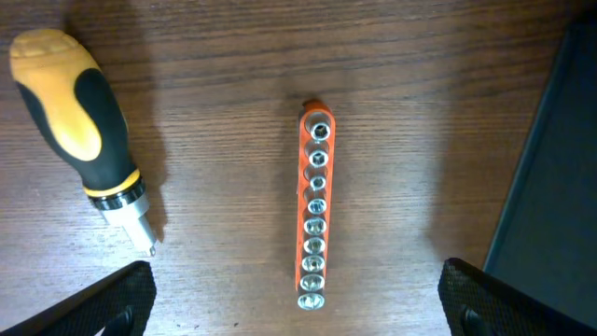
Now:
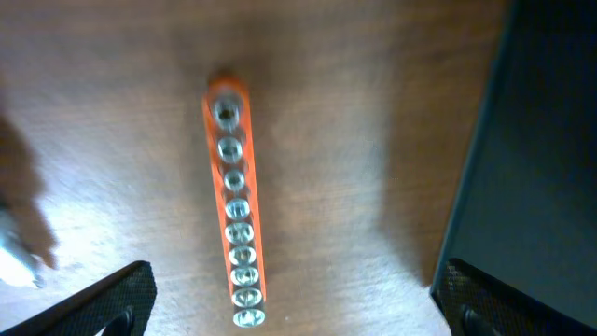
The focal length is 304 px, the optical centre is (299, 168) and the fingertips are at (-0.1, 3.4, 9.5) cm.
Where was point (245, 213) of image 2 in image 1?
[322, 210]
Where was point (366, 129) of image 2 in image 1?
[424, 149]
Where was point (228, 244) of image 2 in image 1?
[302, 234]
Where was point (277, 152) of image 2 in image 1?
[348, 164]
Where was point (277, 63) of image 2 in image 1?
[356, 96]
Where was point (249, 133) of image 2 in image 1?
[332, 147]
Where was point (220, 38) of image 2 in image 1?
[316, 76]
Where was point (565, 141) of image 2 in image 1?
out of view
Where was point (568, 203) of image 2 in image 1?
out of view
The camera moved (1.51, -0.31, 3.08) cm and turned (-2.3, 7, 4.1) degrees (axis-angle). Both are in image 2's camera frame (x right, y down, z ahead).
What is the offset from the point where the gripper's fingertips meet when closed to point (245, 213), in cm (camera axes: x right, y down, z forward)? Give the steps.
Same point in image 1: (322, 210)
Lens distortion: small
With the camera's turn undone = (322, 210) rotated by (2.3, -7, -4.1) degrees = (287, 197)
Disparity in x = 287 - 245 = 42 px
Pixels from centre = 287 - 299 = -12 px
Depth = (focal length · move right - pixels from centre · move ahead) / disparity = (304 · 1.51 - (-12) · 3.08) / 42 = (459.04 - (-36.96)) / 42 = 496 / 42 = 11.8 cm
Right of the camera = (x - centre x) · depth / focal length = (245 - 299) · 11.8 / 304 = -2.1 cm
Down from the camera = (y - centre y) · depth / focal length = (213 - 168) · 11.8 / 304 = 1.7 cm
Offset = (right, down, depth) - fingertips = (-2.1, 1.7, 11.8) - (-0.1, 3.4, 9.5) = (-2.0, -1.7, 2.3) cm
Would closing now pinch that exact spot? no
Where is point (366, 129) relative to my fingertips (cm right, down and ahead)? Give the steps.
Same point in image 1: (424, 149)
Lens distortion: small
With the camera's turn undone = (424, 149) rotated by (2.3, -7, -4.1) degrees = (381, 130)
Disparity in x = 381 - 366 = 15 px
Pixels from centre = 381 - 299 = 82 px
Depth = (focal length · move right - pixels from centre · move ahead) / disparity = (304 · 1.51 - 82 · 3.08) / 15 = (459.04 - 252.56) / 15 = 206.48 / 15 = 13.8 cm
Right of the camera = (x - centre x) · depth / focal length = (366 - 299) · 13.8 / 304 = 3.0 cm
Down from the camera = (y - centre y) · depth / focal length = (129 - 168) · 13.8 / 304 = -1.8 cm
Offset = (right, down, depth) - fingertips = (3.0, -1.8, 13.8) - (-0.1, 3.4, 9.5) = (3.1, -5.2, 4.3) cm
Would closing now pinch that exact spot? no
